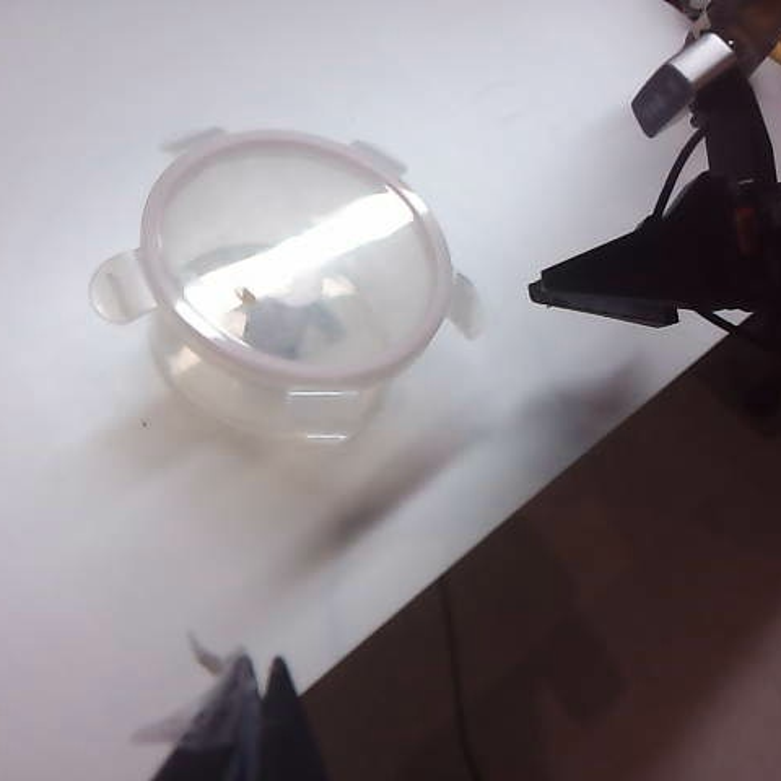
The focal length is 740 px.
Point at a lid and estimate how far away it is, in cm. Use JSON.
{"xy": [293, 253], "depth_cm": 38.8}
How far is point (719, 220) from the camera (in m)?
0.334
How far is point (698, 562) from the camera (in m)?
1.344
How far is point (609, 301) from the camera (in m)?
0.375
